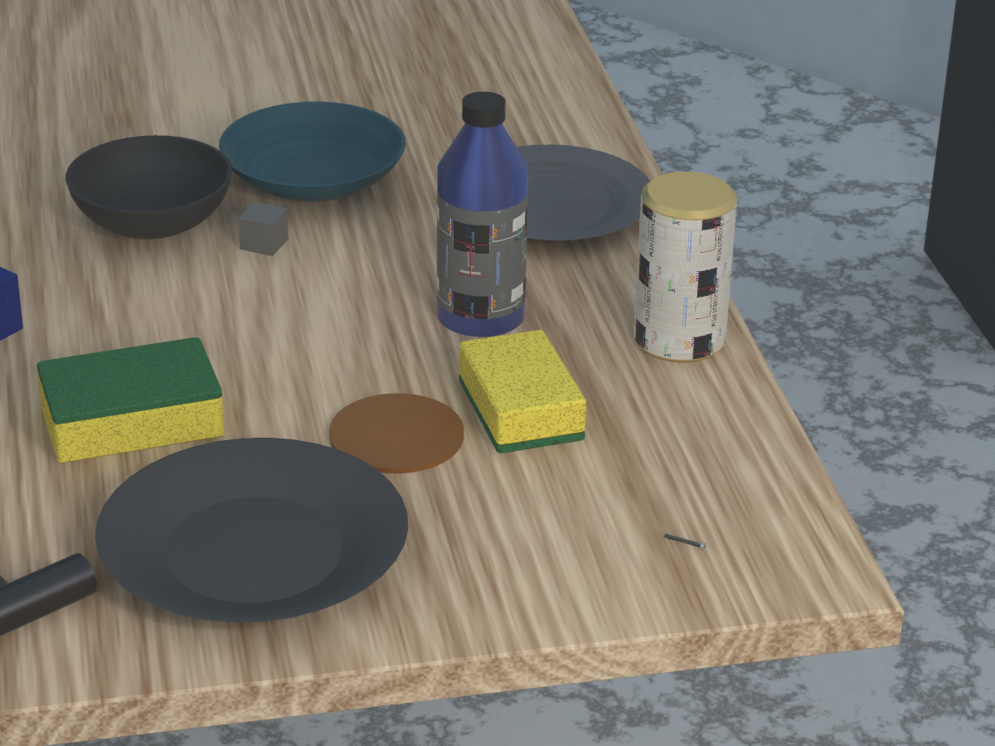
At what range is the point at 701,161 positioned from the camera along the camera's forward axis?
3975 millimetres

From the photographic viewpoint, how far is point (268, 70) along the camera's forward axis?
6.764 feet

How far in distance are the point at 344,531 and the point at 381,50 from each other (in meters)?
0.729

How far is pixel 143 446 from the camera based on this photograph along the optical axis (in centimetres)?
156.3

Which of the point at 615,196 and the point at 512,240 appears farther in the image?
the point at 615,196

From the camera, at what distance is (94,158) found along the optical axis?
1.841 m

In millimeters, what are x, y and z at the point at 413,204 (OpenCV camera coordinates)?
(-66, -133, 1860)

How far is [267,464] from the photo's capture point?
1.530 metres

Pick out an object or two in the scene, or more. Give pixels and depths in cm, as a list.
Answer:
- bowl (313, 149): 192.5 cm
- can (684, 266): 162.2 cm

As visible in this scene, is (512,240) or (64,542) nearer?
(64,542)

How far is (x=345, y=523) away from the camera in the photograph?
149.0 cm

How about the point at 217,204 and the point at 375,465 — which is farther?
the point at 217,204

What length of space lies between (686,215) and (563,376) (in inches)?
5.44

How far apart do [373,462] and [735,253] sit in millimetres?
2222

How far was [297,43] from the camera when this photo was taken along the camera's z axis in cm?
211.0

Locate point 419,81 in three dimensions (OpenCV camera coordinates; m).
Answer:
(-0.067, -0.253, 2.048)

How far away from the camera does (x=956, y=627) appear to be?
9.607 ft

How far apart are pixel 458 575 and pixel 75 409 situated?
28.3 centimetres
